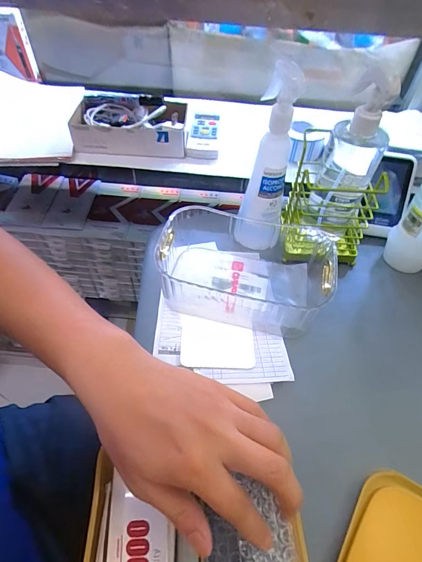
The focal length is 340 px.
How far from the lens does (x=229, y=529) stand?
256 millimetres

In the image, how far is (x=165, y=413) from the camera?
229 millimetres

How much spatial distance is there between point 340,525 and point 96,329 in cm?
27.7

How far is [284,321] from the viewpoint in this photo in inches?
16.91

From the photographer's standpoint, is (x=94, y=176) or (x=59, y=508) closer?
(x=59, y=508)

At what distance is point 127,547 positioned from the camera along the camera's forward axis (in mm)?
247

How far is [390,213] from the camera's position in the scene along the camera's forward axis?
0.546 m

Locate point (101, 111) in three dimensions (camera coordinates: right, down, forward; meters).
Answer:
(-0.185, -0.286, 0.580)

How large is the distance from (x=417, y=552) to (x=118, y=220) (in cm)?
75.2

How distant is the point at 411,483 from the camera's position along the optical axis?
324 millimetres

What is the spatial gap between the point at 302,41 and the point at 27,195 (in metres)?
0.718

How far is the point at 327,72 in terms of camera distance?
0.764 metres

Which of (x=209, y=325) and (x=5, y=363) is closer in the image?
(x=209, y=325)

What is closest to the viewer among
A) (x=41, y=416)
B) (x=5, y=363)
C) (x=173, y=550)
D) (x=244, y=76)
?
(x=173, y=550)

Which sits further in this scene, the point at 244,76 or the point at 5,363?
the point at 5,363

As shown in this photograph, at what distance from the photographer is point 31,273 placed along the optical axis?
31.2cm

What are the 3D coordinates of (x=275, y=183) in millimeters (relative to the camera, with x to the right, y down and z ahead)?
(83, -126, 443)

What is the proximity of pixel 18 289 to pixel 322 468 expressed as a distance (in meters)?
0.327

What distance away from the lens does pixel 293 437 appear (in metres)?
0.356

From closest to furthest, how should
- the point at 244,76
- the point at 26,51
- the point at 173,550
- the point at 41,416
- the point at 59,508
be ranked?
the point at 173,550
the point at 59,508
the point at 41,416
the point at 26,51
the point at 244,76

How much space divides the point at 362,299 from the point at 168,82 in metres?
0.790

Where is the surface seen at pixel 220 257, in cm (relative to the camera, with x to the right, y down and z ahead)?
(1.3, -3.5, 50.5)

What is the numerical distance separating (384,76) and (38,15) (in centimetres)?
70.6
